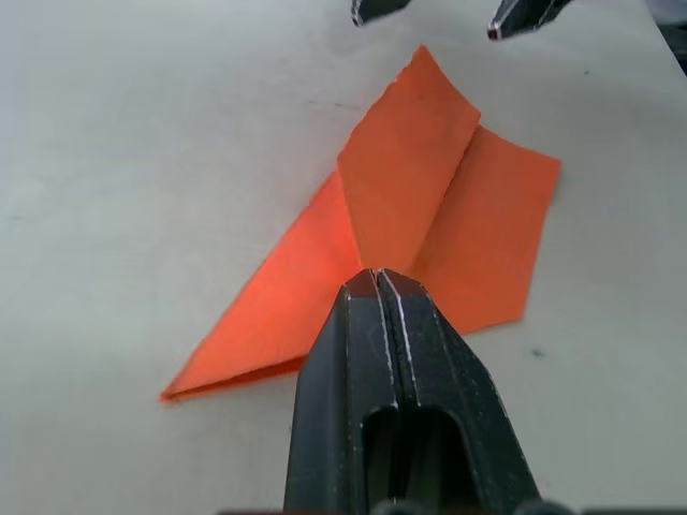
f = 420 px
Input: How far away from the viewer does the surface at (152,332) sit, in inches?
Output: About 4.1in.
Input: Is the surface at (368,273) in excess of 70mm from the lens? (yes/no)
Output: Yes.
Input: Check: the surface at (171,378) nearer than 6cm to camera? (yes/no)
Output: No.
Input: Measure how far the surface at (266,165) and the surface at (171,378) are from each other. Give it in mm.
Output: roughly 75mm
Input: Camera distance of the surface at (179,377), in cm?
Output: 9.7cm, roughly.
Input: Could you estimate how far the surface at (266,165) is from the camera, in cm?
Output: Maybe 14.1cm.
